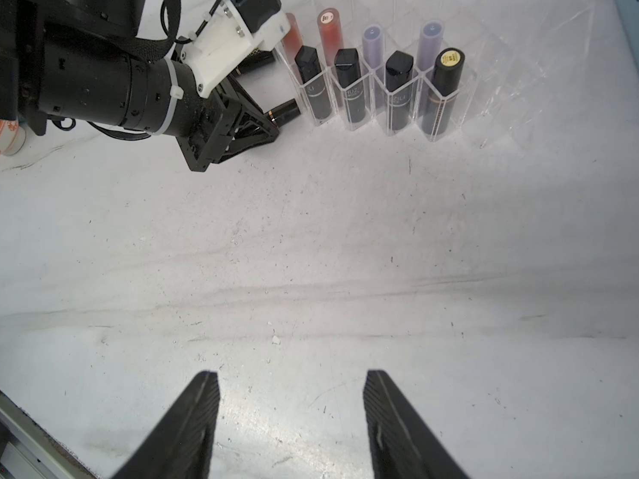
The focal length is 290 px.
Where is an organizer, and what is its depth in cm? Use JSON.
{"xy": [478, 12], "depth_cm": 29.7}
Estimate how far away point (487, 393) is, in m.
0.216
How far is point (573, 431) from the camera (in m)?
0.197
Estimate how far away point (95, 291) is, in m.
0.358
